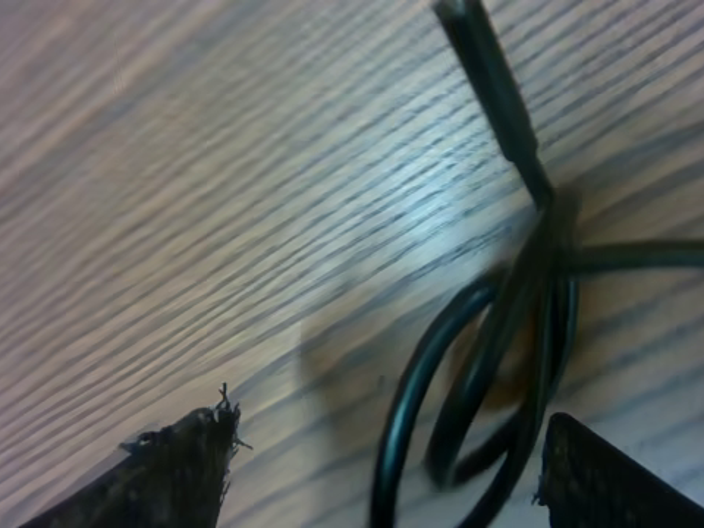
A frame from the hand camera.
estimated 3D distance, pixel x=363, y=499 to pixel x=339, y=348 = 4.3 centimetres
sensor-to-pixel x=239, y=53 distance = 12.5 centimetres
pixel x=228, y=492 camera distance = 14.4 centimetres
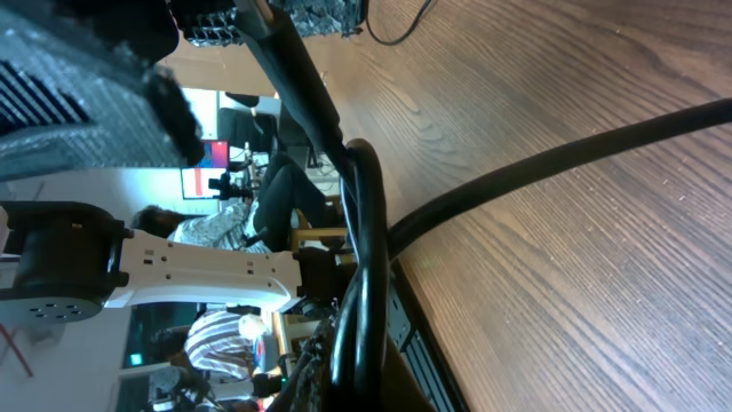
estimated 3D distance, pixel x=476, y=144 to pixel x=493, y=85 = 6.0 centimetres
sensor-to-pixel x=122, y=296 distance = 33.6 centimetres
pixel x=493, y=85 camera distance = 35.8 centimetres
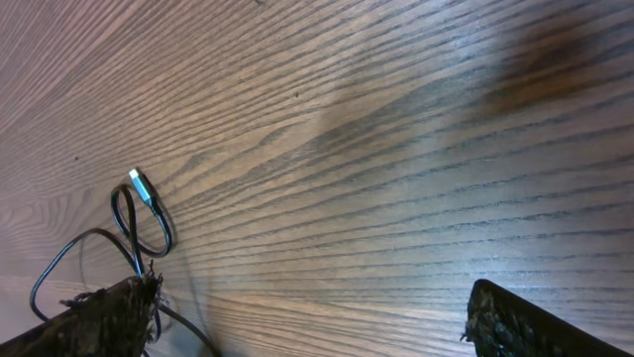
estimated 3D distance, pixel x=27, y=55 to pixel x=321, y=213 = 29.7 centimetres
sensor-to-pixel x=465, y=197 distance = 14.4 centimetres
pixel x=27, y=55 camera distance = 27.6 centimetres
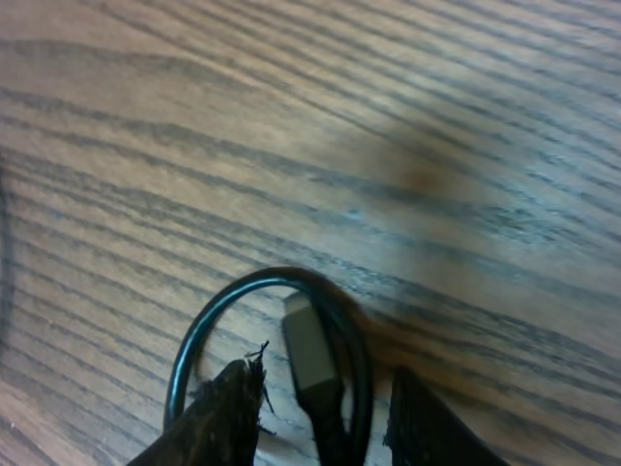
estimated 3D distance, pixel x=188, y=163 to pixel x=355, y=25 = 5.9 centimetres
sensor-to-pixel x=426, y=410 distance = 6.9 centimetres
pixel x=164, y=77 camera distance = 12.3 centimetres
